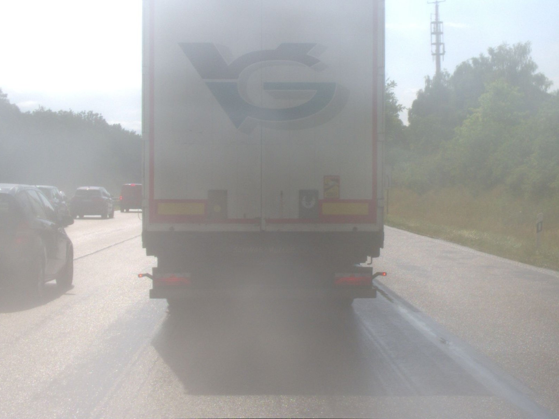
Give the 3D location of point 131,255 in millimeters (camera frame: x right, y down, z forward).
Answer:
(-1512, 467, 12218)

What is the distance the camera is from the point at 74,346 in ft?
37.6

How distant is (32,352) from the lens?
1113 cm

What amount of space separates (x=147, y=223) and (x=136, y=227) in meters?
0.29

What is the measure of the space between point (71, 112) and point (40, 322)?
2548 millimetres

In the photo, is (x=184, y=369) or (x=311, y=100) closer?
(x=184, y=369)

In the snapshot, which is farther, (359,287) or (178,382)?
(359,287)

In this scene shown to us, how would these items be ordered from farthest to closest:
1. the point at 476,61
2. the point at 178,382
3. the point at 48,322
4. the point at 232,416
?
1. the point at 48,322
2. the point at 476,61
3. the point at 178,382
4. the point at 232,416

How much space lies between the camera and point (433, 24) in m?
12.2

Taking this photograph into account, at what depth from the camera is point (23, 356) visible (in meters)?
10.6

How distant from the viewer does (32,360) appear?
411 inches

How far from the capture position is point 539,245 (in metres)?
27.8

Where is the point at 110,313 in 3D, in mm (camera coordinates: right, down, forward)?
(-1713, 1047, 12144)

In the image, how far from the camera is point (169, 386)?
357 inches

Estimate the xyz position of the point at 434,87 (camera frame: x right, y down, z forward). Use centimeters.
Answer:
(159, -124, 1223)

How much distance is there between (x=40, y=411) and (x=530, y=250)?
2136cm

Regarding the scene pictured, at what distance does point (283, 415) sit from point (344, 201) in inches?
179

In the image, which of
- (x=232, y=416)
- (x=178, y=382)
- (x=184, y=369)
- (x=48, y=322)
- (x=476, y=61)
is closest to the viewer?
(x=232, y=416)

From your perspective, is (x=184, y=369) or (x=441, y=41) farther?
(x=441, y=41)

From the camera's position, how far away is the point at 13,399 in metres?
8.59

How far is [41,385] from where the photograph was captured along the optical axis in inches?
358

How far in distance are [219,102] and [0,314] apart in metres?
4.42

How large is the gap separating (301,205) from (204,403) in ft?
14.6
